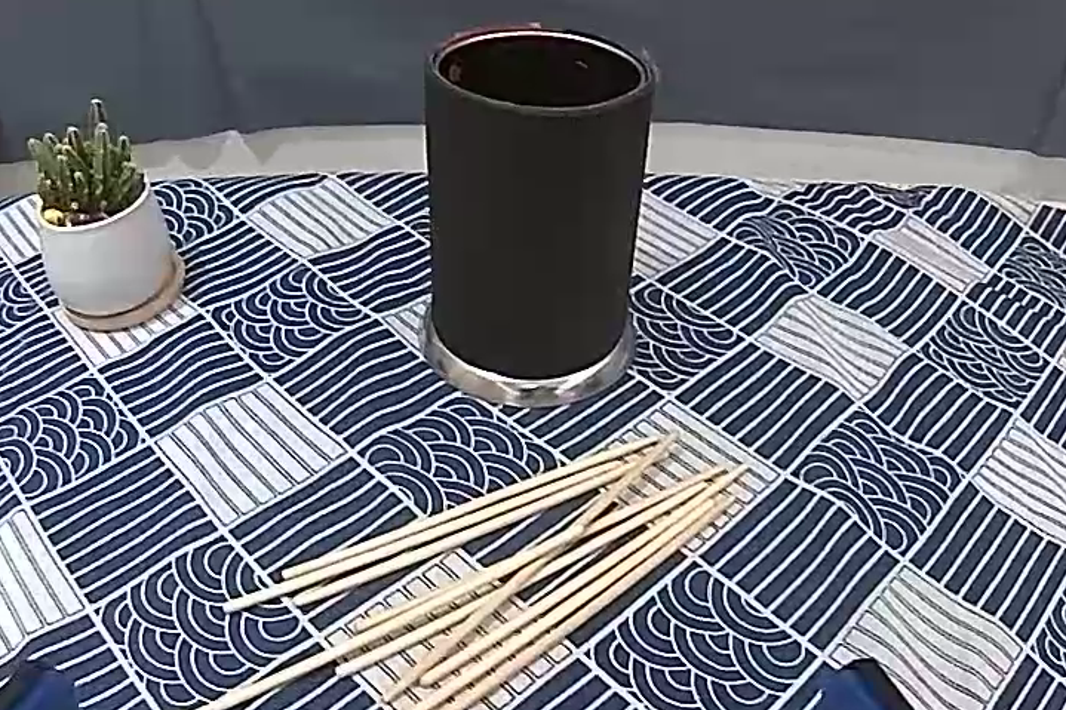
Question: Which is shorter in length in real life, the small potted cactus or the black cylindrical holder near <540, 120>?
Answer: the small potted cactus

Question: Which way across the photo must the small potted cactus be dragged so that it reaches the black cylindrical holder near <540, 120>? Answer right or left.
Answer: right

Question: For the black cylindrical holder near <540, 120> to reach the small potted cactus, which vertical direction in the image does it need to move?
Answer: down

